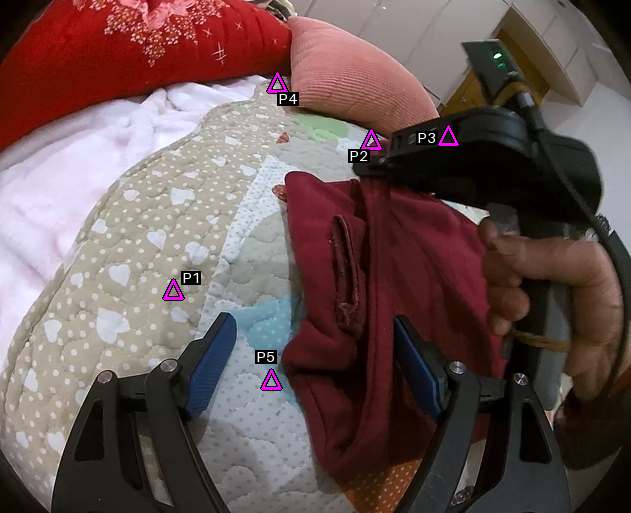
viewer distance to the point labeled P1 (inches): 4.4
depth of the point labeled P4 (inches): 14.7
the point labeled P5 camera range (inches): 4.3
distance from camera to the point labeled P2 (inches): 14.1
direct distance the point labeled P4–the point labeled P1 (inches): 17.2
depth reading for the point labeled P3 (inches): 3.4
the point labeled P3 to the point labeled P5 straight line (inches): 5.6
